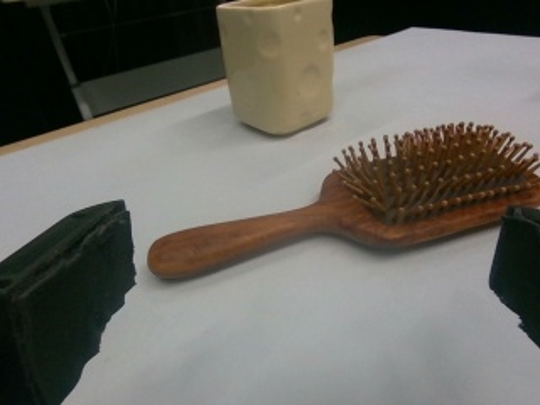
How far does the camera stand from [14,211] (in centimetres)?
29.1

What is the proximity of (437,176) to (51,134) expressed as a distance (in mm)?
473

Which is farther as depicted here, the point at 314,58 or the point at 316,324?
the point at 314,58

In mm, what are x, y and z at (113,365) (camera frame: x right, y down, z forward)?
(-72, 75, 169)

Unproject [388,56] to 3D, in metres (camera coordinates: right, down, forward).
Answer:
(0.177, -0.217, 0.539)

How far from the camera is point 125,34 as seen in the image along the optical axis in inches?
62.00

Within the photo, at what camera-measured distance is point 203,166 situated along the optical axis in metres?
0.318

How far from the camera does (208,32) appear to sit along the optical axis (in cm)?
178.4

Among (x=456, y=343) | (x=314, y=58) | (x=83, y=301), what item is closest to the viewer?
(x=83, y=301)

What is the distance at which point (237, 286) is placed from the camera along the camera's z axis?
200mm

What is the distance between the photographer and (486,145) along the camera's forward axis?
0.230 m

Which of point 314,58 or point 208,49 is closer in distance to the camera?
point 314,58

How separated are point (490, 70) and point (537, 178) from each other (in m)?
0.293

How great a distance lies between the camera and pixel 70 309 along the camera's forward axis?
6.6 centimetres

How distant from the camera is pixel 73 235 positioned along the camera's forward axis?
0.234ft

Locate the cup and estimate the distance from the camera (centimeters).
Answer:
(280, 64), 30.5 centimeters

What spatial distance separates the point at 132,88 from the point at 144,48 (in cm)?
18.8

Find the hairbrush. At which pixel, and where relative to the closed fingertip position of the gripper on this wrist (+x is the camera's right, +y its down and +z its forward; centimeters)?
[358,206], offset (4.0, 0.0, 10.3)
